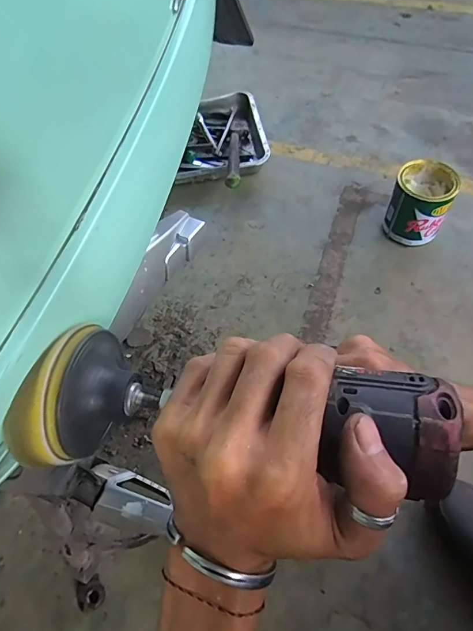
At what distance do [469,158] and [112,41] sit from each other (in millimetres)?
855

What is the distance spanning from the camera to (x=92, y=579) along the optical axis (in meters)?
0.558

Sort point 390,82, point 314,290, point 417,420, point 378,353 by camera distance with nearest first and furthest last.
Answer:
point 417,420 < point 378,353 < point 314,290 < point 390,82

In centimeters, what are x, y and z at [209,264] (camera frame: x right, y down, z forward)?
(-5.5, -10.3, 85.0)

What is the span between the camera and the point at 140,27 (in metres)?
0.447

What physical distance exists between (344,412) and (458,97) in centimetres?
123.3

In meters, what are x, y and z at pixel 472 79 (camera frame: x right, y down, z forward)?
(0.639, -0.638, 1.143)

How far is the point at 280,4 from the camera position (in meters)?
1.387

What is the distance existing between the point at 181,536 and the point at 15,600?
528 mm

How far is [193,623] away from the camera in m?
0.200

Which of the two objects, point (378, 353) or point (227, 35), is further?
point (227, 35)

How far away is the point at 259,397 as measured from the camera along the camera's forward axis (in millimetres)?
175

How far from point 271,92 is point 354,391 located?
45.50 inches

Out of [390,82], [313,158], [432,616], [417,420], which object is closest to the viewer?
[417,420]

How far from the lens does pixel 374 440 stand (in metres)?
0.168

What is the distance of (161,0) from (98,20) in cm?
8.4

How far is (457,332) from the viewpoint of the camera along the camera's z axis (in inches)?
28.92

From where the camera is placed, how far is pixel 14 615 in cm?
55.7

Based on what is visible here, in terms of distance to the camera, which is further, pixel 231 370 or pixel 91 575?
pixel 91 575

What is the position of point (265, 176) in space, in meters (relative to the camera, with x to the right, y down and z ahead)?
(0.065, -0.313, 0.952)

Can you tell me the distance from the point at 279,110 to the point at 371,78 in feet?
0.986

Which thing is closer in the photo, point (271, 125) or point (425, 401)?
point (425, 401)

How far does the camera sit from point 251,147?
3.334ft
